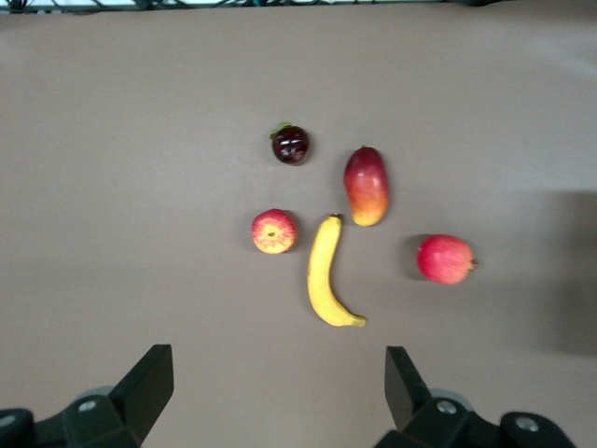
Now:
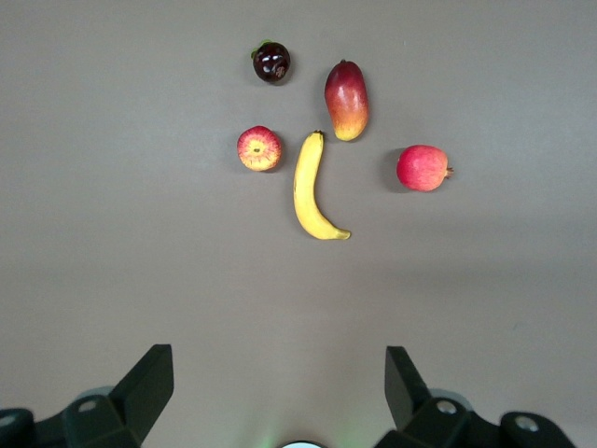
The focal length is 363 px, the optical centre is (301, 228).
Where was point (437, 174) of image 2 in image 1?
[460, 269]
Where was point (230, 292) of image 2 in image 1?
[236, 374]
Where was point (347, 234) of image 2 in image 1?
[362, 321]
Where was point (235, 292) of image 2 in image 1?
[241, 374]
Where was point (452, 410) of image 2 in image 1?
on the gripper
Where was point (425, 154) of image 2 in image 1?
[447, 248]
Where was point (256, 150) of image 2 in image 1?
[271, 235]
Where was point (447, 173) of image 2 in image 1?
[470, 265]
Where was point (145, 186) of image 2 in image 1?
[155, 259]
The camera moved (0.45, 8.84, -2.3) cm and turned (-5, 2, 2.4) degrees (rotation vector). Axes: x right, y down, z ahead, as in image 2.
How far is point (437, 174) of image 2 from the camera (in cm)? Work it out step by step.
Same point in image 1: (460, 269)
Lens distortion: small
Without the rotation = (460, 269) rotated by (5, -2, -2.4) degrees = (445, 231)
Disparity in y = 231 - 174 = 57 px
Pixels from centre = 231 - 228 = 3 px
Depth = (focal length × move down - pixels from centre × move ahead) / disparity = (363 × 8.84 - 3 × (-2.3)) / 57 = (3208.92 - (-6.9)) / 57 = 3215.82 / 57 = 56.4 cm
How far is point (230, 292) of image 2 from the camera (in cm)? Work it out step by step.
Same point in image 1: (236, 374)
Lens distortion: small
Without the rotation = (236, 374) rotated by (5, -2, -2.4) degrees = (230, 342)
Disparity in y = 342 - 292 = 50 px
Pixels from centre = 342 - 228 = 114 px
Depth = (focal length × move down - pixels from centre × move ahead) / disparity = (363 × 8.84 - 114 × (-2.3)) / 50 = (3208.92 - (-262.2)) / 50 = 3471.12 / 50 = 69.4 cm
